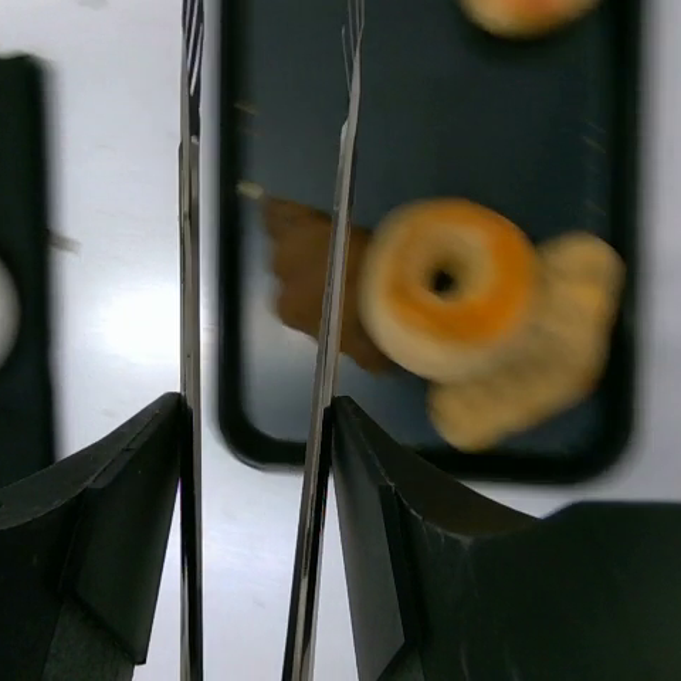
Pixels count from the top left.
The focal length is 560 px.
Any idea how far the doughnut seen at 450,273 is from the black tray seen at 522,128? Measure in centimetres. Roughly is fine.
10 cm.

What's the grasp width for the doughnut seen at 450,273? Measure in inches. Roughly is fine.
3 in.

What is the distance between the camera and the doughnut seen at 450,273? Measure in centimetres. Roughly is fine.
30 cm.

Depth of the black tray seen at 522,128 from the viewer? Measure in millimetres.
319 mm.

